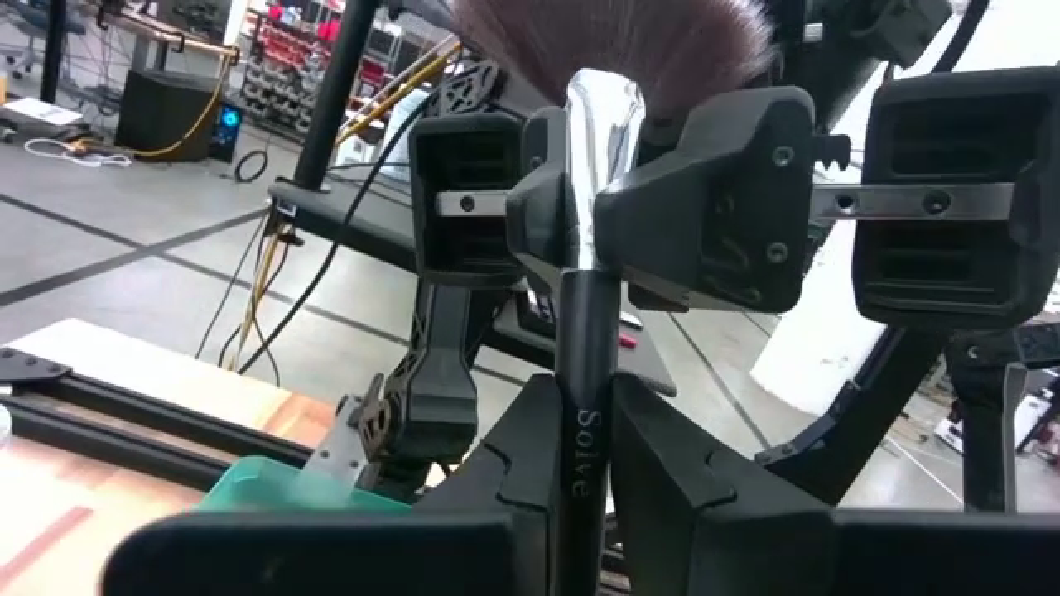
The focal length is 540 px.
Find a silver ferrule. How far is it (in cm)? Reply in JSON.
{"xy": [605, 100], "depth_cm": 10.5}
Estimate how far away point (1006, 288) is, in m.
0.135
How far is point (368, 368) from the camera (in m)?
2.414
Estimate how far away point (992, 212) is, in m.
0.133
